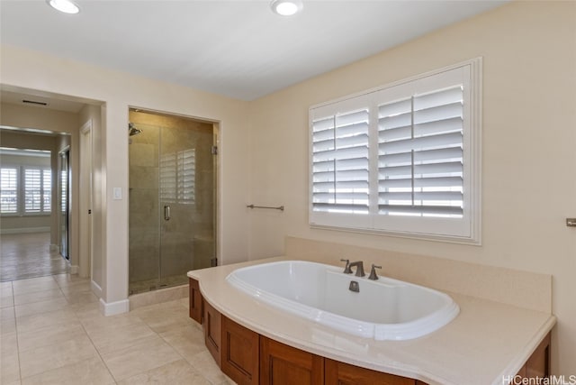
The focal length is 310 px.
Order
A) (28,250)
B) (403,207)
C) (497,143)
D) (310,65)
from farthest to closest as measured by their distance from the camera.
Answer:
1. (28,250)
2. (310,65)
3. (403,207)
4. (497,143)

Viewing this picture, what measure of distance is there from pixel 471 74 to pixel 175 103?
112 inches

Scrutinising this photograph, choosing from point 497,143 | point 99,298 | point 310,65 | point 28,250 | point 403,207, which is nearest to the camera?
point 497,143

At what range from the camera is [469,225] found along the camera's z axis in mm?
2057

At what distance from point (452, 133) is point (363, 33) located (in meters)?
0.97

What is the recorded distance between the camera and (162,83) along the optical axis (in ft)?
11.0

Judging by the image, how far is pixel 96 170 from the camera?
358 centimetres

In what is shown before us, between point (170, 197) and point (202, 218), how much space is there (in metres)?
0.47

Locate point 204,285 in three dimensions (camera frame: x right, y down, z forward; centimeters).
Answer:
(-63, 70, 236)

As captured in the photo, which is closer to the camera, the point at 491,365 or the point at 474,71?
the point at 491,365

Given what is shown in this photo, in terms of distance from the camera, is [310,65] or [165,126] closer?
[310,65]

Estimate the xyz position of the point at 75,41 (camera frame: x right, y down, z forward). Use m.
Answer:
(-1.69, -1.20, 2.46)

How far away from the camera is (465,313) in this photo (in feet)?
5.86

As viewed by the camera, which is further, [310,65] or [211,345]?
[310,65]

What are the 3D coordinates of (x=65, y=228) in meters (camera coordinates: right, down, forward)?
(-3.99, 0.64, 5.57)

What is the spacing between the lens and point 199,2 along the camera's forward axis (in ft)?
6.34

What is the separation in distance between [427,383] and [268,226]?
8.83ft

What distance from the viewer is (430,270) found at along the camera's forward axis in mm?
2256

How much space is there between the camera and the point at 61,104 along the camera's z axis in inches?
161

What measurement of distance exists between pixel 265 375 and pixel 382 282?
109cm

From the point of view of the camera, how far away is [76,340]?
2.55 m

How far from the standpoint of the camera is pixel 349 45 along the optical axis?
8.11 feet

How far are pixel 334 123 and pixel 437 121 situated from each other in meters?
0.97
